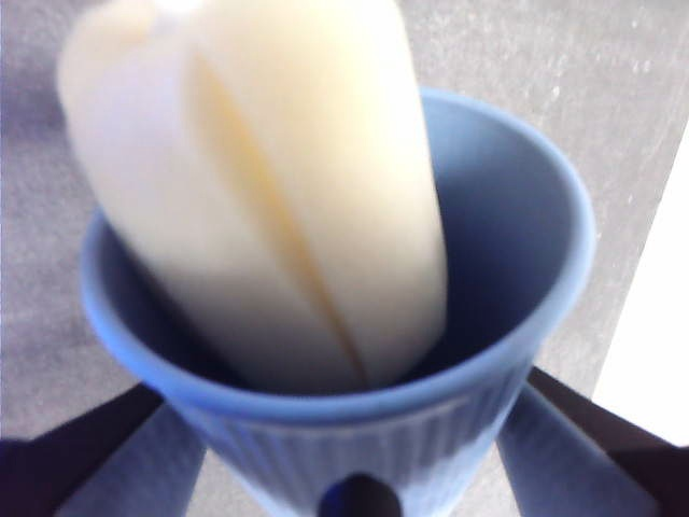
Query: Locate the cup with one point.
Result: (517, 280)
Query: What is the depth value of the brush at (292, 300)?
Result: Not visible
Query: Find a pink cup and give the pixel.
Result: No pink cup visible
